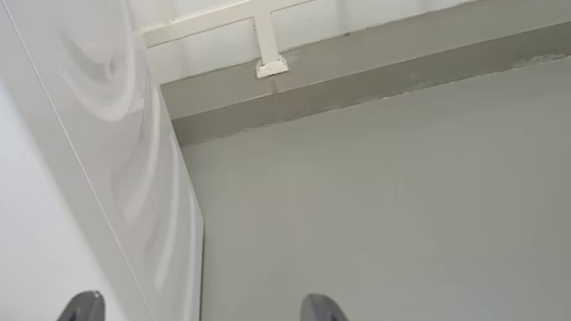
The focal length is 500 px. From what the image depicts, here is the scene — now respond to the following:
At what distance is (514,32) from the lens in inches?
42.88

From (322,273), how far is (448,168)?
292mm

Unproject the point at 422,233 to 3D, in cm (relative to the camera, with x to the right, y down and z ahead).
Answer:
(18.7, 10.3, 74.0)

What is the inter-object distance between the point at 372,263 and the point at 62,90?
1.582ft

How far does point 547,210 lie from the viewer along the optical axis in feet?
2.410

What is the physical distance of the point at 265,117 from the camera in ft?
3.641

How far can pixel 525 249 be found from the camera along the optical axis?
680 mm

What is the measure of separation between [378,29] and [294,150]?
0.425m

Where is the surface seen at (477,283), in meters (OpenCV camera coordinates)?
(0.228, 0.150, 0.646)

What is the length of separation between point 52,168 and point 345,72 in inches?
33.34

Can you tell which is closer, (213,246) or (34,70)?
(34,70)

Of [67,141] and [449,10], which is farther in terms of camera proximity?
[449,10]

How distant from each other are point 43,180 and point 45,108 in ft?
0.169

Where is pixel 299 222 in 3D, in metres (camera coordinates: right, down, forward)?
(0.022, 0.099, 0.818)

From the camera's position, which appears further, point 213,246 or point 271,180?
point 271,180

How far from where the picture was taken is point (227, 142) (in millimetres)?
1109

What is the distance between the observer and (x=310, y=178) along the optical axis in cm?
91.9

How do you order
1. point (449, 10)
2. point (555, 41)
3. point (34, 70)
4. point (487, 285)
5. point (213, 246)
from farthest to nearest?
point (449, 10) > point (555, 41) > point (213, 246) > point (487, 285) > point (34, 70)

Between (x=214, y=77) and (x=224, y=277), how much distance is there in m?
0.612

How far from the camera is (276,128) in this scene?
44.07 inches

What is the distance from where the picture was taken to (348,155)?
37.79 inches

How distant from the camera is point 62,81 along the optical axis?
1.224ft

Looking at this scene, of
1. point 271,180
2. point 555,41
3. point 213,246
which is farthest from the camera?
point 555,41
